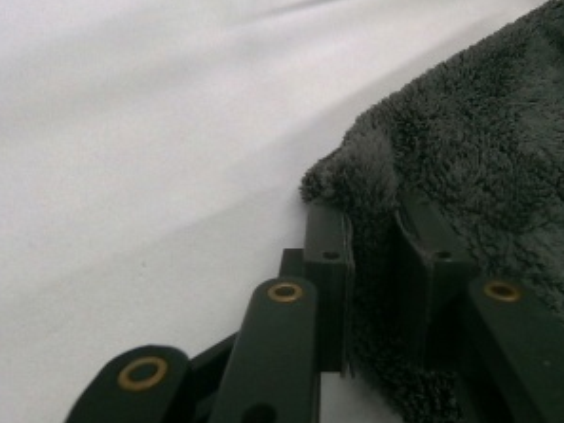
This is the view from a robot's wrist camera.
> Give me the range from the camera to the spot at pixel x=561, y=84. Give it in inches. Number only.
4.8
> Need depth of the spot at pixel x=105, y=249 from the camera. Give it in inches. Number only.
4.0
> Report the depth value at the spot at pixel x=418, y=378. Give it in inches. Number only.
3.2
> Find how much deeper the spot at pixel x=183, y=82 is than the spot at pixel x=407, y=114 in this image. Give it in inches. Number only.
0.9
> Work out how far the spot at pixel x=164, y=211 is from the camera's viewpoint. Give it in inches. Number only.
4.3
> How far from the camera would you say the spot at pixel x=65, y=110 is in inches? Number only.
4.5
